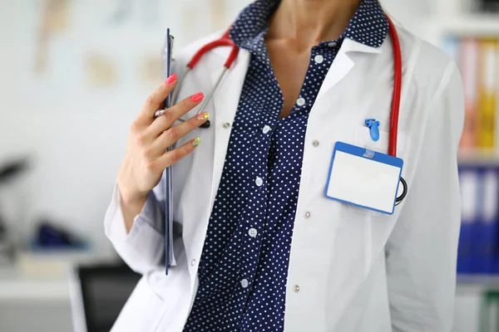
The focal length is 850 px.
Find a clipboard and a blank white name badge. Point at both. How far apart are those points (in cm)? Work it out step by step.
Clipboard: pixel (169, 169), depth ~ 126.4 cm
Blank white name badge: pixel (363, 178), depth ~ 125.2 cm
Difference in the image plane ~ 28.7 cm
Depth difference = 126.4 - 125.2 = 1.2 cm
Distance = sqrt(difference in the image plane**2 + depth difference**2) = sqrt(28.7**2 + 1.2**2) = 28.7 cm
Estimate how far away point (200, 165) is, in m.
1.30
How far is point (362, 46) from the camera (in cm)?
129.1
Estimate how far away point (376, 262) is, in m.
1.28
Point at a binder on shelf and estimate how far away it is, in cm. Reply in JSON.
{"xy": [487, 94], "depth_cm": 198.1}
